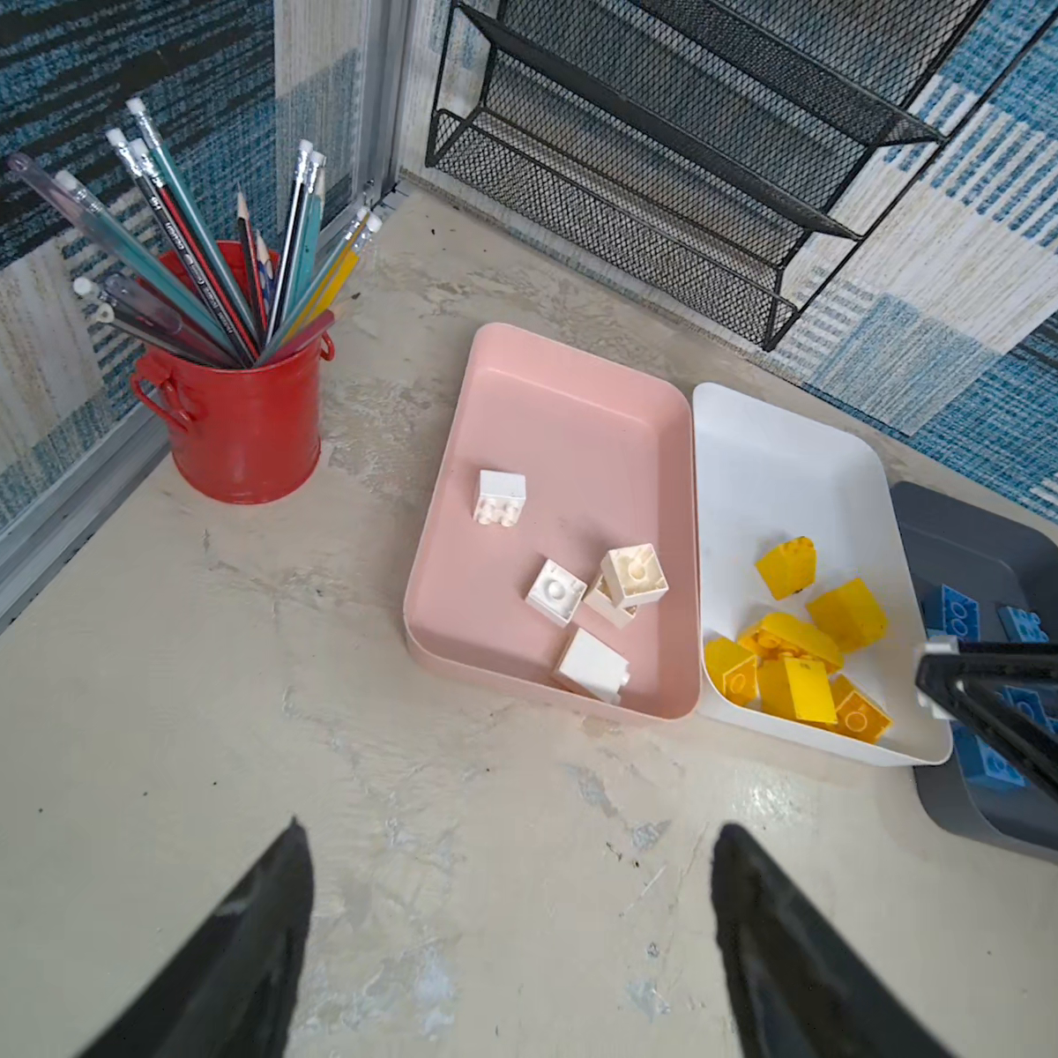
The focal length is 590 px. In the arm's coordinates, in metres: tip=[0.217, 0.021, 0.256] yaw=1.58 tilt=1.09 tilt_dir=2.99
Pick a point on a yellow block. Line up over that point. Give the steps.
Yellow block: pixel (846, 611)
Going straight down, the gripper lands at: (356, 916)
Offset right in the picture ≈ 0.326 m
Offset up in the picture ≈ 0.175 m
Picture right, in the arm's axes = (cos(yaw), sin(yaw)) = (cos(1.58), sin(1.58)) = (-0.009, 1.000)
Picture up, in the arm's axes = (-sin(yaw), cos(yaw)) = (-1.000, -0.009)
Move = offset right × picture right + offset up × picture up = 0.326 × (-0.009, 1.000) + 0.175 × (-1.000, -0.009) = (-0.178, 0.324) m
New position = tip + move = (0.217, 0.021) + (-0.178, 0.324) = (0.039, 0.345) m
Distance to move = √((-0.178)² + 0.324²) = 0.370 m
Lined up before moving (within 0.02 m)? 0.370 ≥ 0.02, so no
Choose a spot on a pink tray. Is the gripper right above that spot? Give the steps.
Pink tray: pixel (570, 420)
Going straight down, the gripper lands at: (356, 916)
Offset right in the picture ≈ 0.130 m
Offset up in the picture ≈ 0.327 m
Picture right, in the arm's axes = (cos(yaw), sin(yaw)) = (cos(1.58), sin(1.58)) = (-0.009, 1.000)
Picture up, in the arm's axes = (-sin(yaw), cos(yaw)) = (-1.000, -0.009)
Move = offset right × picture right + offset up × picture up = 0.130 × (-0.009, 1.000) + 0.327 × (-1.000, -0.009) = (-0.328, 0.127) m
New position = tip + move = (0.217, 0.021) + (-0.328, 0.127) = (-0.111, 0.148) m
Distance to move = √((-0.328)² + 0.127²) = 0.352 m
Lined up (within 0.02 m)? 0.352 ≥ 0.02, so no
